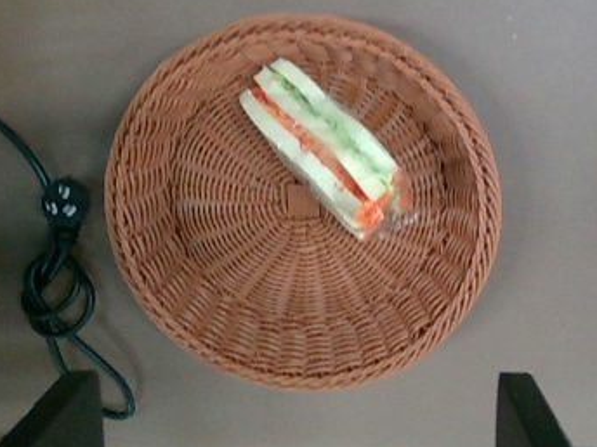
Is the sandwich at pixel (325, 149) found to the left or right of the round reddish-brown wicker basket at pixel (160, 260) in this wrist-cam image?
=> right
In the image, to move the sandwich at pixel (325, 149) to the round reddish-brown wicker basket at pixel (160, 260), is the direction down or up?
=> down
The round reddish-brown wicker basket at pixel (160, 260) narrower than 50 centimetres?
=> yes
